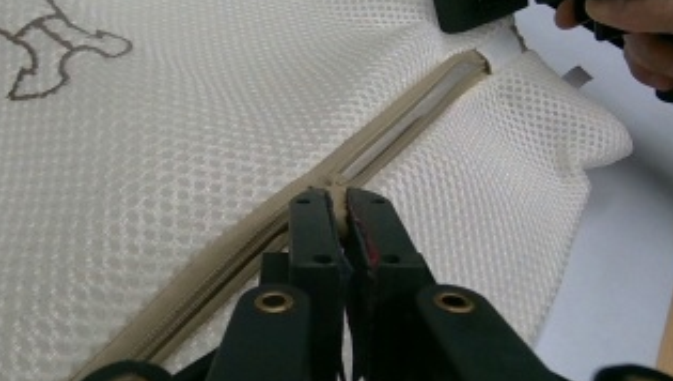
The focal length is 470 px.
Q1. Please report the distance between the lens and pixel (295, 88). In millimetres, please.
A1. Around 206 millimetres

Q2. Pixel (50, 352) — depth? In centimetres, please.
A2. Around 10.1 centimetres

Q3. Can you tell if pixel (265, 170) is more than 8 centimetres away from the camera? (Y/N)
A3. Y

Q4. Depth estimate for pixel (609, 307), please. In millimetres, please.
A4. Around 251 millimetres

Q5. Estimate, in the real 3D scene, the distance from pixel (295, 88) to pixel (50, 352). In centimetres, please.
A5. Around 14.2 centimetres

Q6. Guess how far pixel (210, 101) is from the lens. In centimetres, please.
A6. Around 19.1 centimetres

